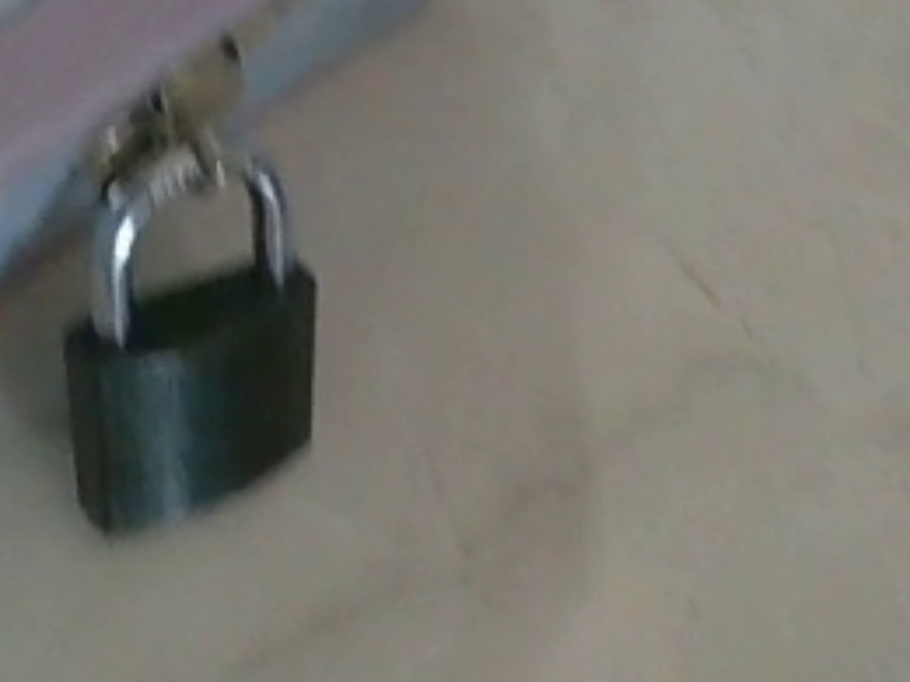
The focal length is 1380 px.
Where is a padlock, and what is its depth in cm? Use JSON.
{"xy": [187, 375], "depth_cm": 16.1}
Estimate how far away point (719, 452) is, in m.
0.22
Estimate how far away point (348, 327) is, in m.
0.20
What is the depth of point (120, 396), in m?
0.16
